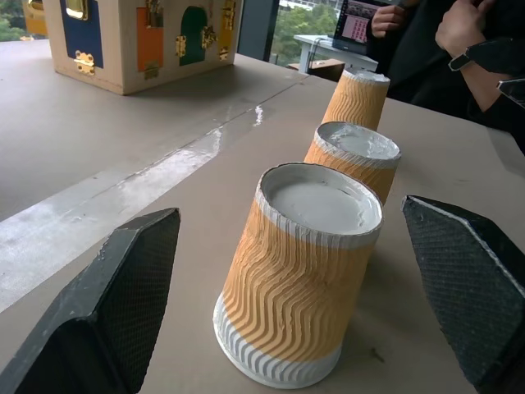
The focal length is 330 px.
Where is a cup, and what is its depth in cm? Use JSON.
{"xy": [299, 275], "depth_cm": 12.5}
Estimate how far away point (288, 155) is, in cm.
35.4
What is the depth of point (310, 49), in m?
1.432
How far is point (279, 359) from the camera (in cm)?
14.8
